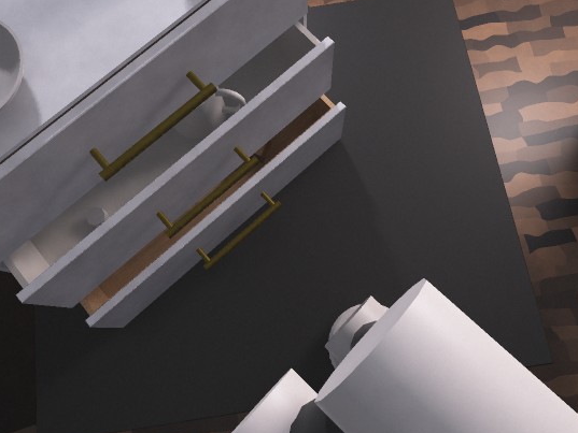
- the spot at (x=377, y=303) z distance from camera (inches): 27
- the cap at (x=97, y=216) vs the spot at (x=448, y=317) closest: spot at (x=448, y=317)
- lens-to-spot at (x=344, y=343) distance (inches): 26
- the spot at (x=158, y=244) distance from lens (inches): 32
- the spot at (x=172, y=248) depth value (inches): 27
